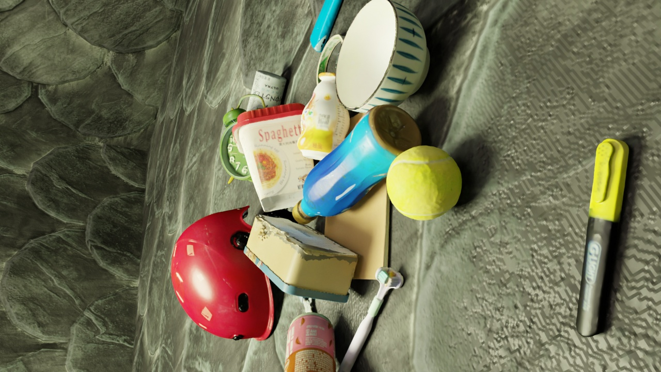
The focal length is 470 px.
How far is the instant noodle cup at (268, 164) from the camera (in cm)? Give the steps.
Edges: (266, 107), (283, 208)
True size parallel to the image plane ≈ 14.6 cm
Size in the image = √((283 − 266)² + (208 − 107)²) = 102 px
Distance = focal length × true size / size in the image = 470 × 14.6 / 102 = 67.3 cm
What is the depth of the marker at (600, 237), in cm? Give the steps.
Edges: (613, 139), (591, 335)
True size parallel to the image plane ≈ 12.3 cm
Size in the image = √((613 − 591)² + (335 − 139)²) = 197 px
Distance = focal length × true size / size in the image = 470 × 12.3 / 197 = 29.3 cm
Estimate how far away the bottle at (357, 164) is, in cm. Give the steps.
Edges: (295, 219), (408, 114)
True size parallel to the image plane ≈ 17.5 cm
Size in the image = √((408 − 295)² + (219 − 114)²) = 154 px
Distance = focal length × true size / size in the image = 470 × 17.5 / 154 = 53.4 cm
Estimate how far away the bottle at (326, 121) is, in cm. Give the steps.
Edges: (331, 72), (319, 160)
True size parallel to the image plane ≈ 11.3 cm
Size in the image = √((331 − 319)² + (160 − 72)²) = 89 px
Distance = focal length × true size / size in the image = 470 × 11.3 / 89 = 59.7 cm
